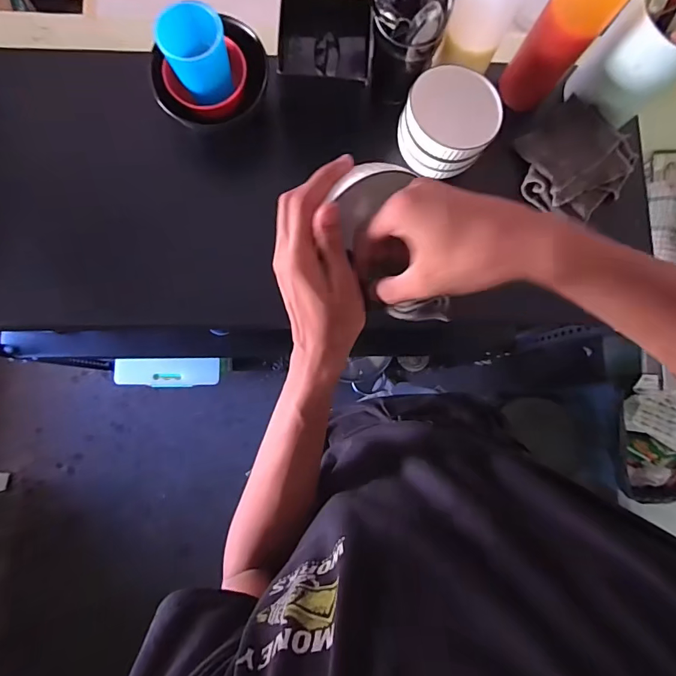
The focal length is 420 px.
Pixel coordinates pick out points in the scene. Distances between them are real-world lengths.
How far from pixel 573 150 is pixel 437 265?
454 millimetres

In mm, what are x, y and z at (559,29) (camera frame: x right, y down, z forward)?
(257, -358, 492)

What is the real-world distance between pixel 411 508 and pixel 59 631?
5.783ft

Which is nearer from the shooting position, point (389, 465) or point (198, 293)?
point (389, 465)

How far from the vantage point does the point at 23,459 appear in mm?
1532

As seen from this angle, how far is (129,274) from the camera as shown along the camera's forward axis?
74.1 cm

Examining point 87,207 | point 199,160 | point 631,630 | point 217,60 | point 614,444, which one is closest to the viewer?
point 631,630

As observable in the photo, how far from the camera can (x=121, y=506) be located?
1.452 metres

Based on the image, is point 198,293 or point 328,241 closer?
point 328,241

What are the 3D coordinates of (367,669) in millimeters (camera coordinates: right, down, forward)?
(14, 157, 200)

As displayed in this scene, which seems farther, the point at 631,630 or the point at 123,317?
the point at 123,317

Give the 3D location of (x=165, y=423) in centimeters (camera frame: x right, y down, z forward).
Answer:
(-64.2, 31.7, 157.3)

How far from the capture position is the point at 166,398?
1.569m

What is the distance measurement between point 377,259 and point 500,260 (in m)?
0.112

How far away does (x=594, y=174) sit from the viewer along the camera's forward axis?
597mm

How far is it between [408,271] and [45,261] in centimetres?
58.2

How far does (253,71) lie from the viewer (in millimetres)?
552

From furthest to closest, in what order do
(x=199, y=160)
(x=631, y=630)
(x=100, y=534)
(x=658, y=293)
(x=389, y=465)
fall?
(x=100, y=534)
(x=199, y=160)
(x=389, y=465)
(x=658, y=293)
(x=631, y=630)

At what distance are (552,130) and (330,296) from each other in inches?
19.15

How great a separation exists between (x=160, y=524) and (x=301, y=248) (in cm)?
143.7

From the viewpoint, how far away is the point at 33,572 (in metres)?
1.488

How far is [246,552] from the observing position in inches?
15.68

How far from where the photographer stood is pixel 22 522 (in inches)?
58.17
